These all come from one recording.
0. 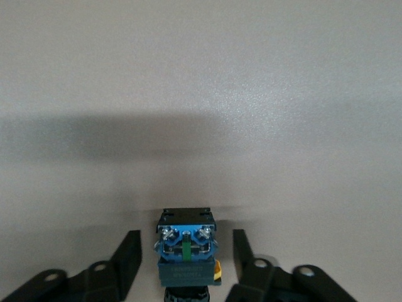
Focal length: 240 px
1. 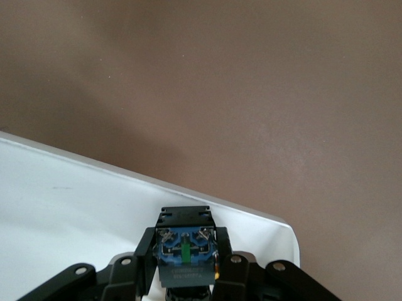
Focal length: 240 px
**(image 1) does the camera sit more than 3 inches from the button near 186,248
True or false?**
true

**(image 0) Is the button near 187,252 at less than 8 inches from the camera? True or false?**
true

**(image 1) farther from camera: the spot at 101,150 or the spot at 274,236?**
The spot at 101,150, I'd say.

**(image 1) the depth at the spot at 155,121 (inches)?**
14 inches from the camera.

